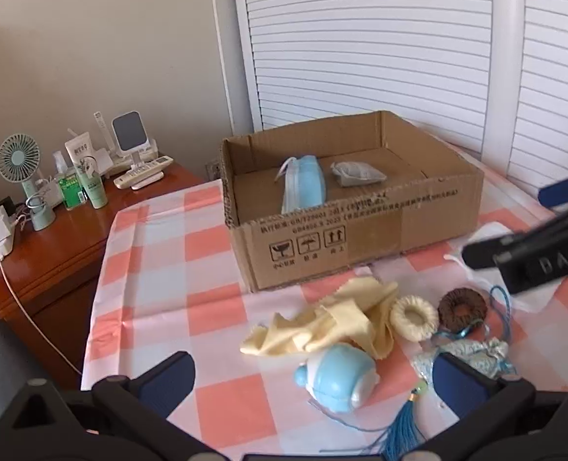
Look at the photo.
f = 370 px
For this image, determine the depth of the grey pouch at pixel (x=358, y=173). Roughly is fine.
42 cm

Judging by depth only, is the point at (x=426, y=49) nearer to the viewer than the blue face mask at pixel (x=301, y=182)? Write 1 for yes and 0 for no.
0

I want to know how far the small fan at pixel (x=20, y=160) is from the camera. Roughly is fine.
61 cm

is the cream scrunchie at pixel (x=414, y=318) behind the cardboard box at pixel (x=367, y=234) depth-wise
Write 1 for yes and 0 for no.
0

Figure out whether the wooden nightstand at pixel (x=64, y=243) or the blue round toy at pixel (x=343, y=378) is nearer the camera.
The blue round toy

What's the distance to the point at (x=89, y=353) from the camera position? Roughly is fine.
31 cm

